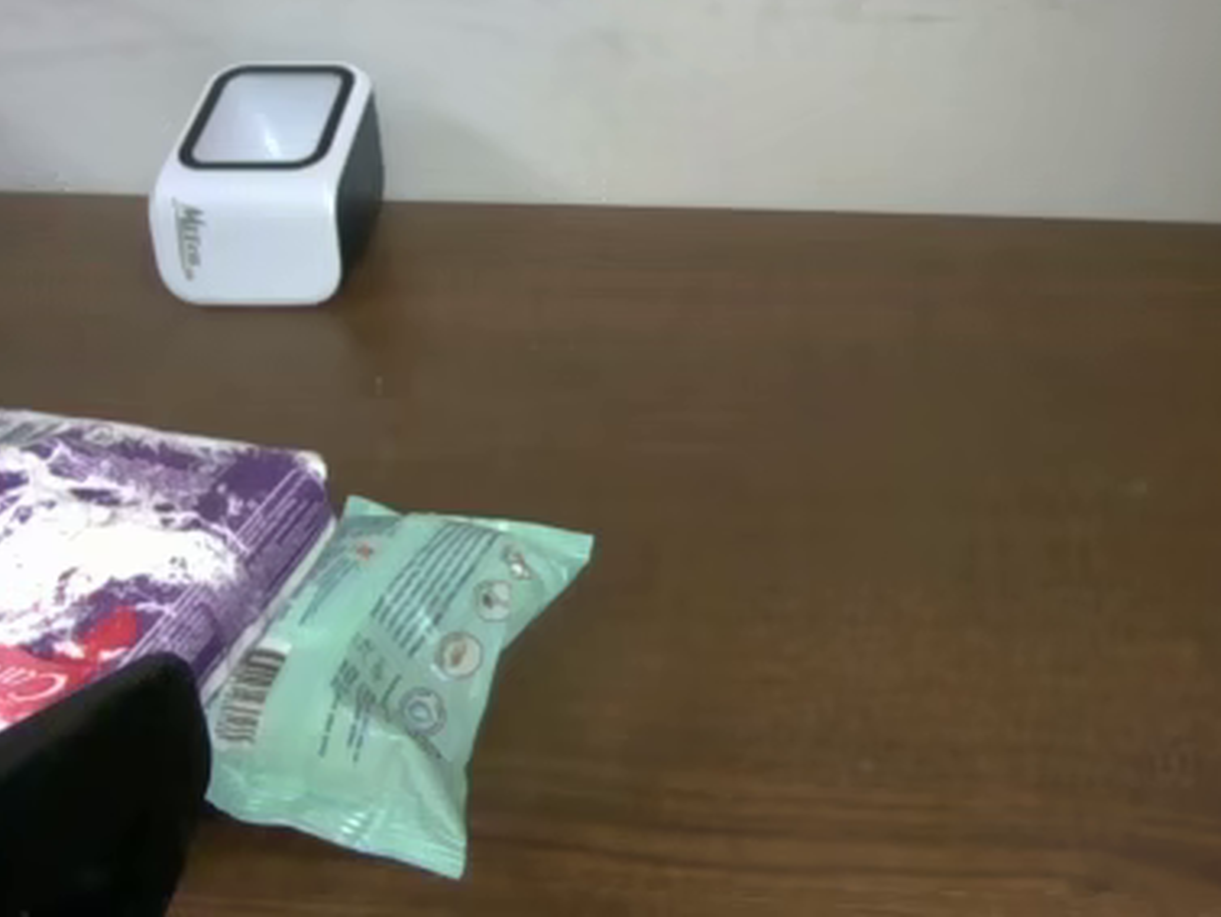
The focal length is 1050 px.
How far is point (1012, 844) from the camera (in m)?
0.27
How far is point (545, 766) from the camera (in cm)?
29.3
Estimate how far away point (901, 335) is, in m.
0.50
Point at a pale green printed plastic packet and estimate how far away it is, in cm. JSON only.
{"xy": [354, 695], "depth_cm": 26.0}
